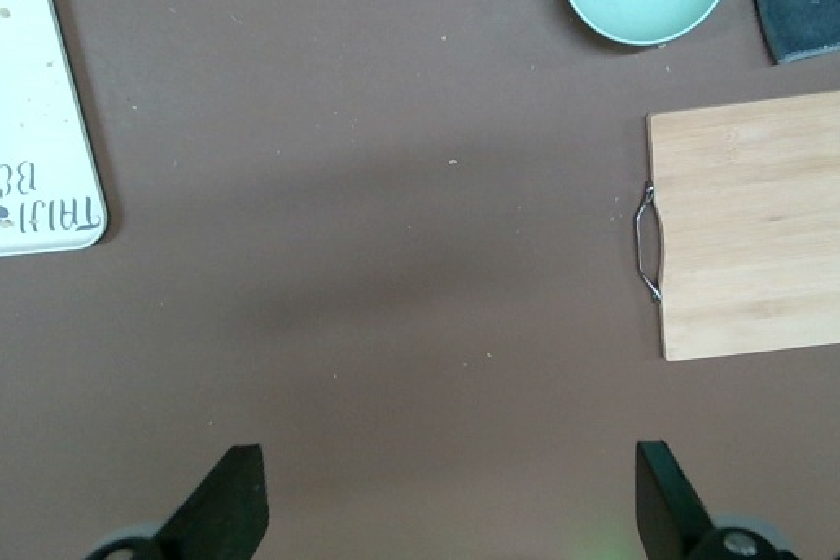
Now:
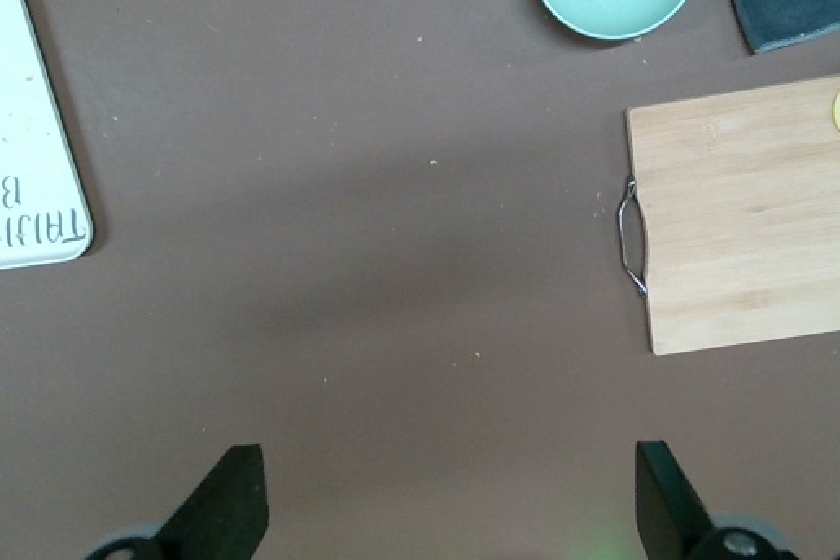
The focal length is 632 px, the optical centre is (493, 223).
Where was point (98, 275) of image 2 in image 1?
[110, 264]
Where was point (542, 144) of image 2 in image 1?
[562, 146]
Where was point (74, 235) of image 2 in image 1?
[88, 223]
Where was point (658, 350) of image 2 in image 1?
[670, 356]
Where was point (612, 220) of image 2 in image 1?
[629, 225]
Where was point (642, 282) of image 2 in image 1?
[656, 288]
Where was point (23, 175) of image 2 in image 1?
[39, 161]
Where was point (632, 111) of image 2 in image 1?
[653, 117]
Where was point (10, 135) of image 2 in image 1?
[28, 121]
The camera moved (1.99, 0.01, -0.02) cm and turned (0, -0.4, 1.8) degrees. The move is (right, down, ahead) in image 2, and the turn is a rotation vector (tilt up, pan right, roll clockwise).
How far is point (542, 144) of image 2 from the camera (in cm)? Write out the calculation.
Match in image 1: (562, 146)
Lens distortion: small
With the camera's turn undone = (562, 146) rotated by (0, 0.4, -1.8) degrees = (564, 144)
Shift in x = 564 - 542 = 22 px
Pixels from centre = 564 - 493 = 71 px
Depth = (focal length × move right - pixels from centre × move ahead) / shift = (632 × 1.99 - 71 × (-0.02)) / 22 = (1257.68 - (-1.42)) / 22 = 1259.1 / 22 = 57.2 cm
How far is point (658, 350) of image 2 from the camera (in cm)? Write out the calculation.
Match in image 1: (670, 356)
Lens distortion: small
With the camera's turn undone = (670, 356) rotated by (0, 0.4, -1.8) degrees = (679, 351)
Shift in x = 679 - 658 = 21 px
Pixels from centre = 679 - 493 = 186 px
Depth = (focal length × move right - pixels from centre × move ahead) / shift = (632 × 1.99 - 186 × (-0.02)) / 21 = (1257.68 - (-3.72)) / 21 = 1261.4 / 21 = 60.1 cm
